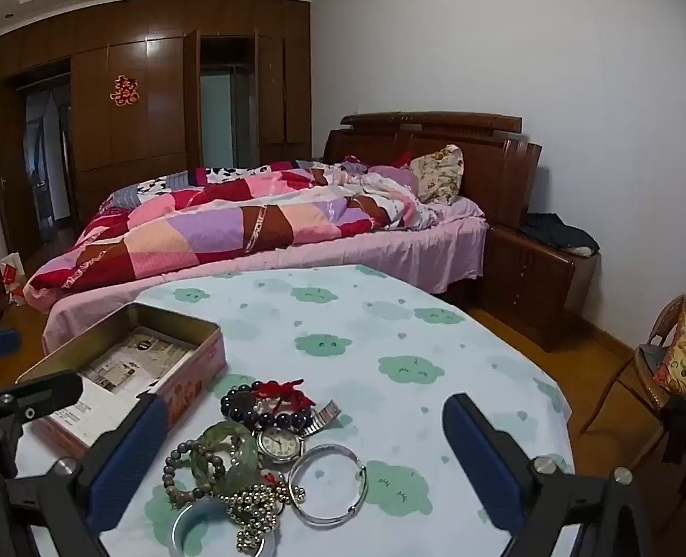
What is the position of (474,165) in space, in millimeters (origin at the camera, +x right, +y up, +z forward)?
(750, 639, 1676)

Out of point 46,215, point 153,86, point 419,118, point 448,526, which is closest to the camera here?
point 448,526

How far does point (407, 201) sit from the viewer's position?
4.599 feet

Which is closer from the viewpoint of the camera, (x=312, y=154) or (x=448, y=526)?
(x=448, y=526)

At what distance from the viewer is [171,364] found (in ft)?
1.05

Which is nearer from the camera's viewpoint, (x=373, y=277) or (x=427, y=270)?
(x=373, y=277)

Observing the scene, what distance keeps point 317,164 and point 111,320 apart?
247.5cm

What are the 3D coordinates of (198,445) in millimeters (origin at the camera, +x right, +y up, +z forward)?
(-104, -122, 202)

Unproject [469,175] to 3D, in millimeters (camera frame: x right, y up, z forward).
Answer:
(723, 585, 1709)

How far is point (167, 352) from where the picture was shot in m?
0.34

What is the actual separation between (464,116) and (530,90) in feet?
1.55

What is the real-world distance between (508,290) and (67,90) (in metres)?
4.91

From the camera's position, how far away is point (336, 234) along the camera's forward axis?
1229mm

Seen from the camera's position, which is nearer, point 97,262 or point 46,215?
point 97,262

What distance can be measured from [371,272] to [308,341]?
0.696 ft

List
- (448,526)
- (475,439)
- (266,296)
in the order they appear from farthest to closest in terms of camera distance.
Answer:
(266,296) > (448,526) > (475,439)

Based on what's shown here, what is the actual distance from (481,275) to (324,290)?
1.36 meters

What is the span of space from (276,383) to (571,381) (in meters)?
1.42

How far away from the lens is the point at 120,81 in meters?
2.21

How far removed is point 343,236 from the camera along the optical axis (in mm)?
1249

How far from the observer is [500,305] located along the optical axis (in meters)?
1.55

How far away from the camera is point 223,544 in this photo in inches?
5.99

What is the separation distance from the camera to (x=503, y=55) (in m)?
1.48
